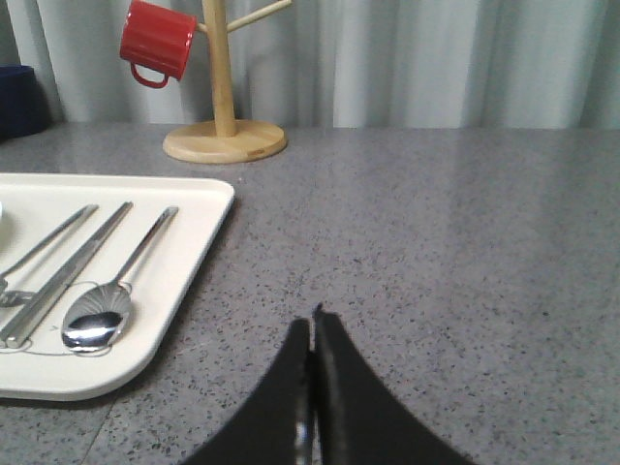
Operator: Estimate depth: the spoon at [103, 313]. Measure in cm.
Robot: 28.4
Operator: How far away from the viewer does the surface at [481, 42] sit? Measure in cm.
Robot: 60.3
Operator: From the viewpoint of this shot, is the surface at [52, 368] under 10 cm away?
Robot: Nope.
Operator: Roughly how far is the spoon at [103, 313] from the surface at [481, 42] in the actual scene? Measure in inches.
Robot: 21.4
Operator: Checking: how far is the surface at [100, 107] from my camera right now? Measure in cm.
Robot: 69.1
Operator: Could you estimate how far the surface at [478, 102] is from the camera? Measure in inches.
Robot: 25.3
